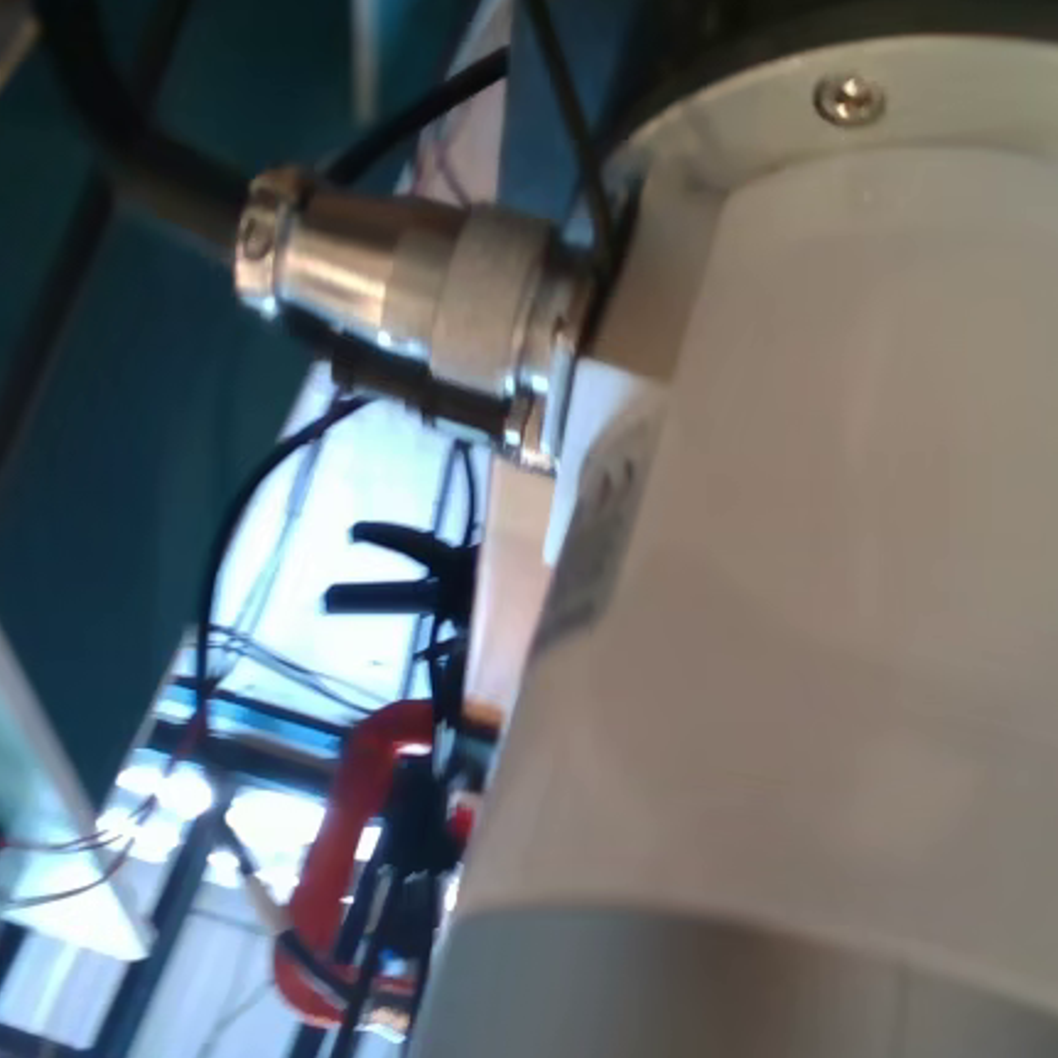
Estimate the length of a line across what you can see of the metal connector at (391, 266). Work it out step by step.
Real span ≈ 5.3 cm
Edges: (250, 191), (572, 364)
Span in pixels = √((572 − 250)² + (364 − 191)²) = 366 px
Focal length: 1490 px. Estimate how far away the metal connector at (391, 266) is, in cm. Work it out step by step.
Depth = focal length × real span ÷ span in pixels = 1490 × 5.3 ÷ 366 = 21.6 cm
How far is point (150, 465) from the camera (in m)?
0.88
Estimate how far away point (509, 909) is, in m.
0.18
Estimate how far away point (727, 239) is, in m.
0.20
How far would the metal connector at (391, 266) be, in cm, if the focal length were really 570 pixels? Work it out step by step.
Depth = focal length × real span ÷ span in pixels = 570 × 5.3 ÷ 366 = 8.3 cm
